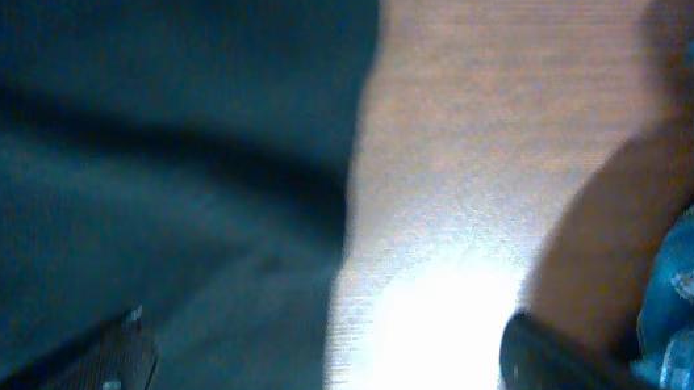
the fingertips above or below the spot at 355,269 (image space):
Below.
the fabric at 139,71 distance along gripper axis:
122 millimeters.
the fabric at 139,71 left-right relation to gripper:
Left.
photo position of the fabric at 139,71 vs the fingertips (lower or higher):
Higher.
